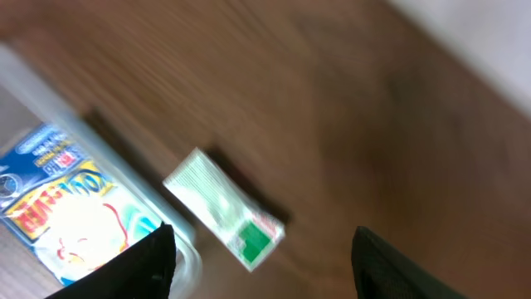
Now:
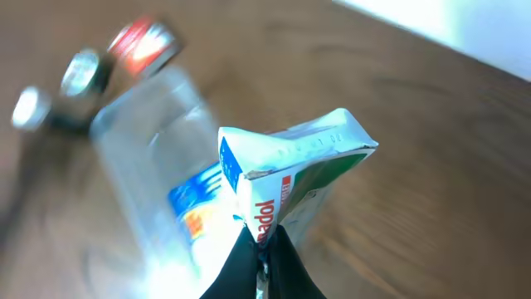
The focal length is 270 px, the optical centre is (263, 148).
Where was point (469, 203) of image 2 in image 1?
[382, 163]
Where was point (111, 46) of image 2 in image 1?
out of view
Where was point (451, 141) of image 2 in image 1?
[372, 94]
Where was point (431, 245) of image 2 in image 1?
[339, 211]
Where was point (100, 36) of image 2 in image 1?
out of view
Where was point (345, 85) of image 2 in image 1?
[258, 12]
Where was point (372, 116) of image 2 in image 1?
[289, 56]
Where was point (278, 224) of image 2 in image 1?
on the gripper
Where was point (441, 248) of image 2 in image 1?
[350, 214]
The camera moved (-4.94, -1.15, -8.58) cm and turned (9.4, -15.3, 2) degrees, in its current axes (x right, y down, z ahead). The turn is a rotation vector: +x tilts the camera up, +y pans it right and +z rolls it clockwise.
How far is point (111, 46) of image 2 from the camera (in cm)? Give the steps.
In image 1: out of view, so can't triangulate
Estimated depth ~ 50.4 cm
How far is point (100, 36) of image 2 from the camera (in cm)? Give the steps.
In image 1: out of view, so can't triangulate
Estimated depth ~ 51.5 cm
